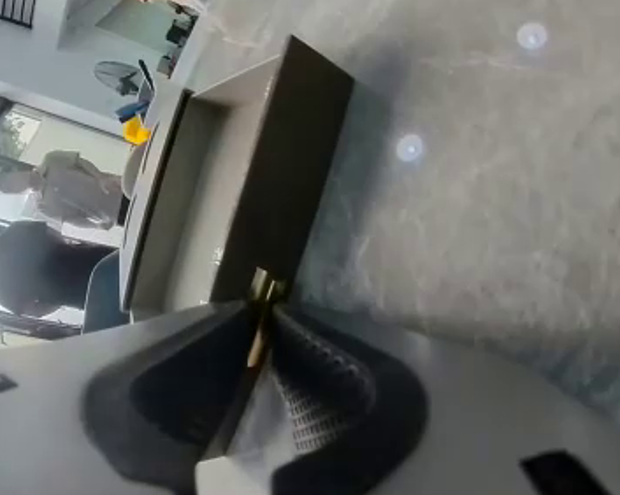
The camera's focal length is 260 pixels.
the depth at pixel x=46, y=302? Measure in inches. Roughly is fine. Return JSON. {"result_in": 43}
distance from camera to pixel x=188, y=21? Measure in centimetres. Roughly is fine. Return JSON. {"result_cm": 383}
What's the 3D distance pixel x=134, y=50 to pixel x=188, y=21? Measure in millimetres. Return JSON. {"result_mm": 1757}
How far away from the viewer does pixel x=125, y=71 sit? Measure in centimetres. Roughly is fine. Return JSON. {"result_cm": 201}
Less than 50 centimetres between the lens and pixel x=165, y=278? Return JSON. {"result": true}
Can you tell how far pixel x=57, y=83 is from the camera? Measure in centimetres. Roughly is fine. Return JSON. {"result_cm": 194}
